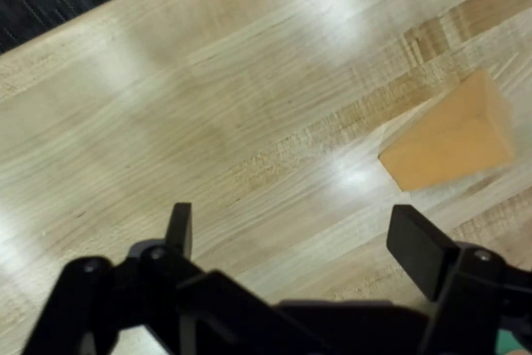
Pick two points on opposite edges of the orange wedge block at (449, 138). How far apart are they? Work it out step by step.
Physical size ≈ 5.9 cm
Endpoints: (426, 107), (475, 172)
Size in pixels = √((475 − 426)² + (172 − 107)²) = 81 px
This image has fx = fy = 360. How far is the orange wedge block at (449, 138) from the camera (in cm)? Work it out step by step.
Distance from the camera = focal length × physical size / size in pixels = 360 × 5.9 / 81 = 26.2 cm
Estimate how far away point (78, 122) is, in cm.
25.0
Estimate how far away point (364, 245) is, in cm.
29.9
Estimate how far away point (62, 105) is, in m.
0.25
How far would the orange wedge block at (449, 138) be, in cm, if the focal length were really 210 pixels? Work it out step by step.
Distance from the camera = focal length × physical size / size in pixels = 210 × 5.9 / 81 = 15.3 cm
